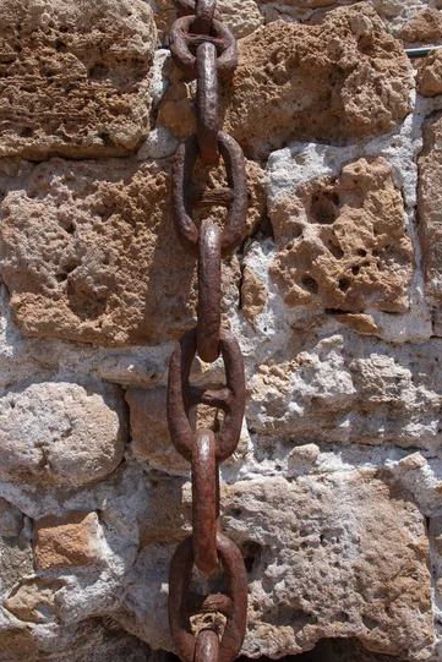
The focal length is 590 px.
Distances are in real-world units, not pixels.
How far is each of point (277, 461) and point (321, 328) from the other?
0.80ft

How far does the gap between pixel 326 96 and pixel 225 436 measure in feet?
2.05

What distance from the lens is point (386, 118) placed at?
1.02 meters

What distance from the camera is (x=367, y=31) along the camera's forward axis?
102 cm

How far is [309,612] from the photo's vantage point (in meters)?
0.99

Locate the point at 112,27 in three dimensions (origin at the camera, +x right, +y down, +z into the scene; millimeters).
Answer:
(-189, -526, 1025)

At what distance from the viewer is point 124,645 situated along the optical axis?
1094mm

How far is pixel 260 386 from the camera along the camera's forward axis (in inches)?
40.3

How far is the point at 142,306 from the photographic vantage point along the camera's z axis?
3.35 ft

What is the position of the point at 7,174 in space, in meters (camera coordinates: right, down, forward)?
(-0.38, -0.28, 1.06)

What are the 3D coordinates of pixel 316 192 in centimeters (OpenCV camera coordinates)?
(17, -24, 103)

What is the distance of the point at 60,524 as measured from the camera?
1.03 meters

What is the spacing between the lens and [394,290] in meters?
1.00

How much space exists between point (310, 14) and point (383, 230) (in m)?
0.45

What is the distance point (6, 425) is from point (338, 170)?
72cm

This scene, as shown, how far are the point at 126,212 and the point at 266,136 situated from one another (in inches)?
11.1

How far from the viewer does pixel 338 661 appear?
113 centimetres

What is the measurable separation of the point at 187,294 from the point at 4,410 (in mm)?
380
